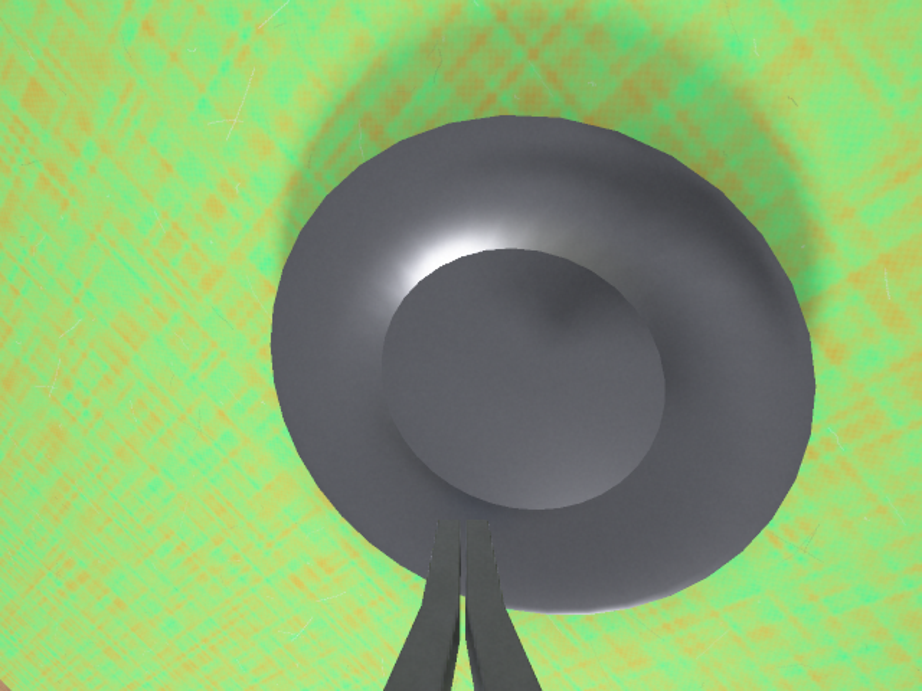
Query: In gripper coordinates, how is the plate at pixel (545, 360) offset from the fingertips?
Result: 2.6 cm right, 1.4 cm up, 6.5 cm forward
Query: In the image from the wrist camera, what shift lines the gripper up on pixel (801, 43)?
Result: 8.0 cm right, 10.1 cm up
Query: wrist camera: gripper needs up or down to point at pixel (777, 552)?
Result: down
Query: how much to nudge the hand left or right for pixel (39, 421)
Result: 20.3 cm left
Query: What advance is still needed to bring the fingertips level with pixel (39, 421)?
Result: 13.4 cm
